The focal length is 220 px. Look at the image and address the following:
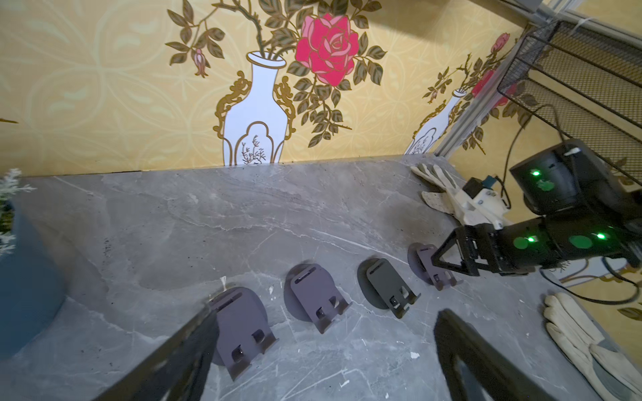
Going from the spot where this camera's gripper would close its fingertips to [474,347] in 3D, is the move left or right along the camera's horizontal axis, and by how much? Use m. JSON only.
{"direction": "right", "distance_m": 0.047}

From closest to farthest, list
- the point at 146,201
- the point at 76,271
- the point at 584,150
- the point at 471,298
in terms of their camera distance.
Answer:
the point at 584,150
the point at 76,271
the point at 146,201
the point at 471,298

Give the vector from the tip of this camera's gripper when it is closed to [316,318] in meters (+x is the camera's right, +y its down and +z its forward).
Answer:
(-0.009, 0.111, 0.216)

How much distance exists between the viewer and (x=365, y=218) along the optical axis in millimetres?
484

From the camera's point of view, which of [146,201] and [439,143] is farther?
[439,143]

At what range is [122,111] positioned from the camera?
1.082 ft

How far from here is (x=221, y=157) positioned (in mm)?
459

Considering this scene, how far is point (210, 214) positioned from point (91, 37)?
0.822 feet

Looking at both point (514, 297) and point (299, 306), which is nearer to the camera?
point (299, 306)

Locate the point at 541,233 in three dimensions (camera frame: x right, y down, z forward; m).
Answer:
(0.259, 0.044, 0.265)

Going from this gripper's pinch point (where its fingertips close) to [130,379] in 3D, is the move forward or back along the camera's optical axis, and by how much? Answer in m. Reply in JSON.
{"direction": "back", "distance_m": 0.033}

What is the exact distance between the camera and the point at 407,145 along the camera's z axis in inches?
28.23

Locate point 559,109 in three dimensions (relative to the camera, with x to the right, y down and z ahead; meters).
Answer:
(0.583, -0.197, 0.549)

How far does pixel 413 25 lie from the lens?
431mm

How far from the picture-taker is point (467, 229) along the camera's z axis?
1.040 ft

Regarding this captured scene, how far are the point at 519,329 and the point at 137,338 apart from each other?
2.013 ft

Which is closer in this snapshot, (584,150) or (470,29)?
(584,150)

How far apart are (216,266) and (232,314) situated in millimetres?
78

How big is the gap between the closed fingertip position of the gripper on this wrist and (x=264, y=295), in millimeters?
262

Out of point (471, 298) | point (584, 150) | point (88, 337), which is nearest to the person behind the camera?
point (584, 150)

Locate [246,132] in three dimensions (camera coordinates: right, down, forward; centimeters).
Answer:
(-15.0, -11.5, 44.2)

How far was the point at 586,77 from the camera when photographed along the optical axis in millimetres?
471

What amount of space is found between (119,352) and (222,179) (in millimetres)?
269

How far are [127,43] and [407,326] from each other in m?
0.55

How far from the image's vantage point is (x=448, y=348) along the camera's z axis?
0.08 meters

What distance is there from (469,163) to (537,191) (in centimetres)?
57.9

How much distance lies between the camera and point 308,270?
35.2 cm
